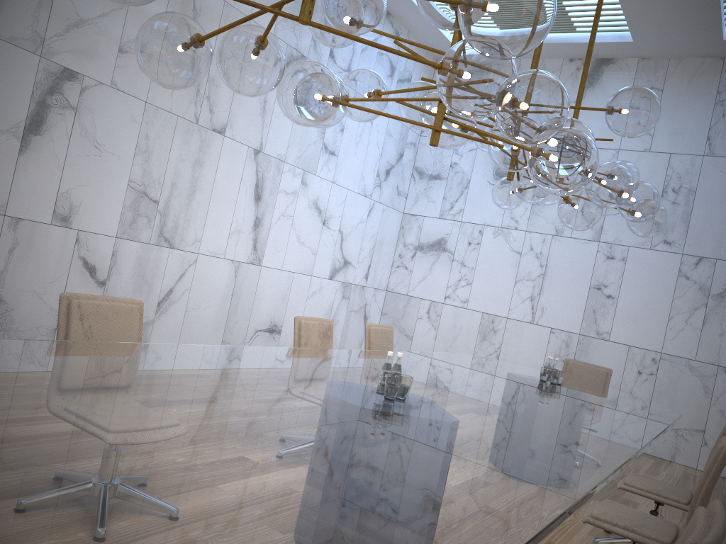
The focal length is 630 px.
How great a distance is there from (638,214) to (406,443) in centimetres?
280

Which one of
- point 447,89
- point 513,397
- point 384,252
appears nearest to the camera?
point 447,89

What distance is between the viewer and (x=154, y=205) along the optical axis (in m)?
5.94

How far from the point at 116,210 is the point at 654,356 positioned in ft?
21.0

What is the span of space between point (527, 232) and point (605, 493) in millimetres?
4213

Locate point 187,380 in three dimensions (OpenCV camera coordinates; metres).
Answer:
(-0.68, 0.42, 2.43)

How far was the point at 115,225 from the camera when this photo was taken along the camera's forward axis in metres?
5.62

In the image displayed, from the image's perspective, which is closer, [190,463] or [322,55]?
[190,463]

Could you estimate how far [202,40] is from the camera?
2.30 m

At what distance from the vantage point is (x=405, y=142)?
31.4 ft

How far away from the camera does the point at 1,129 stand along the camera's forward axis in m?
4.68

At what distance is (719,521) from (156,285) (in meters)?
5.48

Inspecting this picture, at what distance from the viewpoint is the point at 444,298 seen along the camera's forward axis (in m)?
9.35

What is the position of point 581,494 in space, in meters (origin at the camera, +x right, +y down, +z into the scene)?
(0.70, 0.72, 2.03)

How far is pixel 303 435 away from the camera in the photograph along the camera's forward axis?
6.59 feet

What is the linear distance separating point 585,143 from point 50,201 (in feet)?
14.1

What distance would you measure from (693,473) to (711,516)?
253 inches

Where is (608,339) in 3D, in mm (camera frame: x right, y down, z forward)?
(3163, 872, 8094)

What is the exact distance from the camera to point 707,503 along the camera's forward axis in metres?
2.97

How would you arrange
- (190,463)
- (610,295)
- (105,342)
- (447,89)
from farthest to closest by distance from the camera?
1. (610,295)
2. (105,342)
3. (447,89)
4. (190,463)

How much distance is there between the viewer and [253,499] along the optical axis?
1.40 metres

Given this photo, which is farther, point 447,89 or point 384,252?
point 384,252
